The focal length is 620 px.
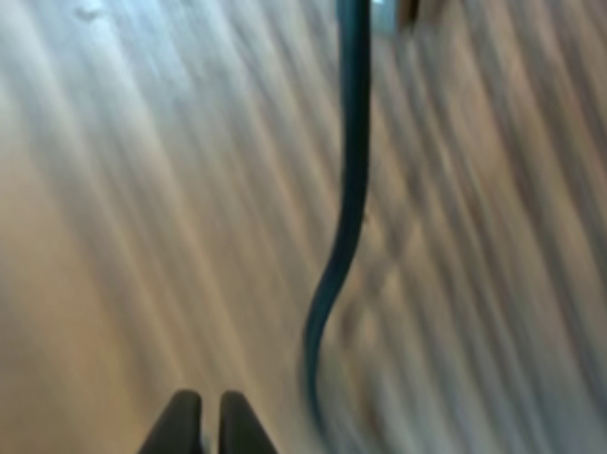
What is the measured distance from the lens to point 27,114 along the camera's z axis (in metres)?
0.144

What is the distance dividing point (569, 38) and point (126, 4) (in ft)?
0.268

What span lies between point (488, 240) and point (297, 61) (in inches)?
1.80

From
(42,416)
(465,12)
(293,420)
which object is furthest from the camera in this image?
(42,416)

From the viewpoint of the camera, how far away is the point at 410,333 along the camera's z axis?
12.3 cm

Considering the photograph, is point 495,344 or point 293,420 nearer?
point 495,344

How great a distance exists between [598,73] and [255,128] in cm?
5.8

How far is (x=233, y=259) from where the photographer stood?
0.440ft

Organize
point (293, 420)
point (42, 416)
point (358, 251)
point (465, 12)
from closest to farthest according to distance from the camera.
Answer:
point (465, 12) < point (358, 251) < point (293, 420) < point (42, 416)

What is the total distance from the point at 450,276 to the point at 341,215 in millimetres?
22

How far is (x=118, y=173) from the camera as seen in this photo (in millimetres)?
139

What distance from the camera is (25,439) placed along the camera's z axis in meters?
0.193

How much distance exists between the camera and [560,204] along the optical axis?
10.4 cm

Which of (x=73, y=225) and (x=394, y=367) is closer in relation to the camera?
(x=394, y=367)

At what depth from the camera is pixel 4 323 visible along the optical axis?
17.7cm

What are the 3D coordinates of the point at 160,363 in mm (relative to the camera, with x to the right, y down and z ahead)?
(-36, 35, 155)

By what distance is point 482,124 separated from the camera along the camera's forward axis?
10.5 cm

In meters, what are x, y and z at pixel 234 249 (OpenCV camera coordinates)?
(-0.015, 0.005, 0.133)

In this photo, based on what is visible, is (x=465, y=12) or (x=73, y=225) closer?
(x=465, y=12)

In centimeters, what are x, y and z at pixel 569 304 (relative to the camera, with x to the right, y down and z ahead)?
(4.3, 1.3, 10.9)

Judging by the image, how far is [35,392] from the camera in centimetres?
18.2
